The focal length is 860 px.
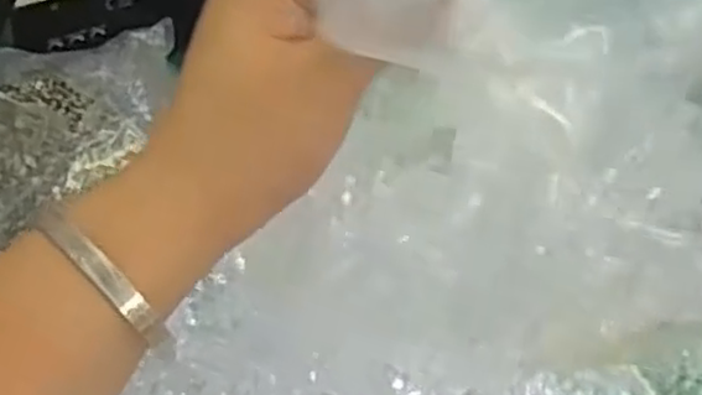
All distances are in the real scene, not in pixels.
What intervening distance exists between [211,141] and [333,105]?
39 millimetres

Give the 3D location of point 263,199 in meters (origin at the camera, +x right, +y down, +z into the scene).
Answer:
(-0.027, 0.001, 0.258)

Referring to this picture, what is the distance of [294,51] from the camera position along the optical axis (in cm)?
25.1

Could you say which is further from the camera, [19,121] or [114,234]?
[19,121]

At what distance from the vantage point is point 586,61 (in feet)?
0.92

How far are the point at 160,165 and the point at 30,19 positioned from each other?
34.1 centimetres

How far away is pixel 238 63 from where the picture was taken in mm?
247

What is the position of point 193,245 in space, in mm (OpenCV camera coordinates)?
(-47, 14, 254)

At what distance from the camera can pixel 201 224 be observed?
0.825 feet

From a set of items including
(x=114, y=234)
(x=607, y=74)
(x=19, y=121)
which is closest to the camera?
(x=114, y=234)

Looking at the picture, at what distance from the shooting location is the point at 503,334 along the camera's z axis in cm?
30.9

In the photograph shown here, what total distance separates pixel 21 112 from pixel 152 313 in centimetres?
31.3

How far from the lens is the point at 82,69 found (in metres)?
0.54

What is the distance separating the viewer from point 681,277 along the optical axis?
11.80 inches

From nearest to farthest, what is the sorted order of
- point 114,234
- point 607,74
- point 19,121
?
point 114,234, point 607,74, point 19,121

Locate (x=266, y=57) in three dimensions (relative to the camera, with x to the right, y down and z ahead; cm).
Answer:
(-2.5, -4.1, 24.9)

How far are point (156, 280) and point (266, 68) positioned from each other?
0.07 meters

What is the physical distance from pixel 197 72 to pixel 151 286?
0.06 meters

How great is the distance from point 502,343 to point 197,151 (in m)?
0.13

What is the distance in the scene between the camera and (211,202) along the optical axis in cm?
25.1

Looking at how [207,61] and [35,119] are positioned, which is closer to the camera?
[207,61]

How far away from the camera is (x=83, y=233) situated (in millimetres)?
234
